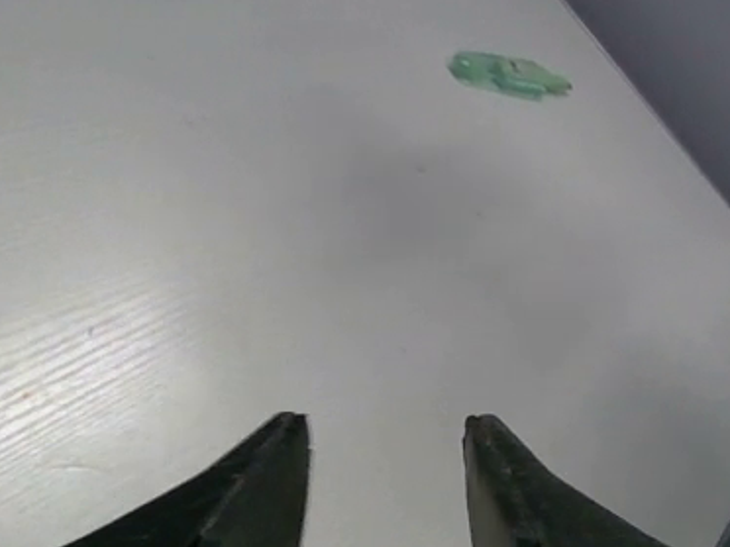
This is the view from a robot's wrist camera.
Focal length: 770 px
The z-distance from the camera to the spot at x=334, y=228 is 15.9 in.
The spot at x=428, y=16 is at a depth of 22.1 in.
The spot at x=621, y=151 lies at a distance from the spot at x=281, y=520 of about 21.4 in.
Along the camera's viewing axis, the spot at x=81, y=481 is 10.8 in out.
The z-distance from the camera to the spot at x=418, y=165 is 18.4 in.
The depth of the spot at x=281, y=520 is 4.7 in.
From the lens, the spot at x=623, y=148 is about 23.9 in away.
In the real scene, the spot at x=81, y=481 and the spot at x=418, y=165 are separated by 10.7 in, point to point.
